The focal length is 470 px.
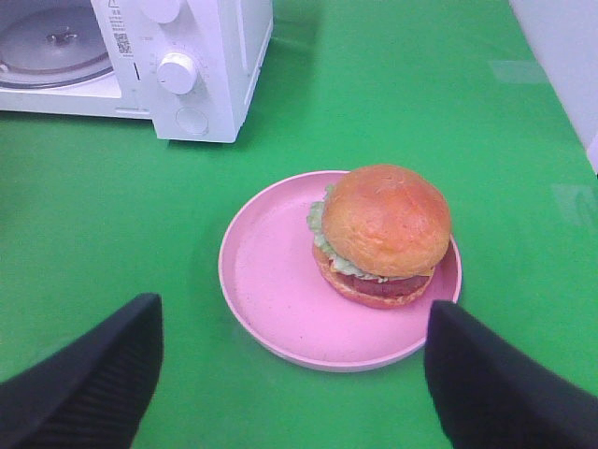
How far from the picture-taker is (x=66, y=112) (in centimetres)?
55.6

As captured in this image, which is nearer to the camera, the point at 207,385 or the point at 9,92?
the point at 207,385

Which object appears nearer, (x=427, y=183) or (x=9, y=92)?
(x=427, y=183)

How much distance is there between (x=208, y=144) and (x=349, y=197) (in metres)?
0.249

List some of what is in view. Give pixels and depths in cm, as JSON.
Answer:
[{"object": "burger", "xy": [383, 235], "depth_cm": 34.5}]

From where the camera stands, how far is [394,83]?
635 mm

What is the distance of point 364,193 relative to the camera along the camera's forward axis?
35.9cm

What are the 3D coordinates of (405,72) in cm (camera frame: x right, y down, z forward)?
(14.8, -18.8, 65.3)

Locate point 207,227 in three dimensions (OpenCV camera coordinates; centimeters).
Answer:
(-9.2, 2.0, 46.9)

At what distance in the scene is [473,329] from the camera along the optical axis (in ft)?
0.328

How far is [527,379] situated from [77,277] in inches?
16.85

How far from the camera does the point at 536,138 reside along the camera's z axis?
559 millimetres

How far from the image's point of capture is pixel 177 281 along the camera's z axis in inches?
16.87

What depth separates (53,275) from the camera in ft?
1.426

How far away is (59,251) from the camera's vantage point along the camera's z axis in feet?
1.484

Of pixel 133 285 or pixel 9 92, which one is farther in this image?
pixel 9 92

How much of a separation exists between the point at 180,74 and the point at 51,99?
0.643 feet

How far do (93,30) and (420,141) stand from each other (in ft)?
1.458
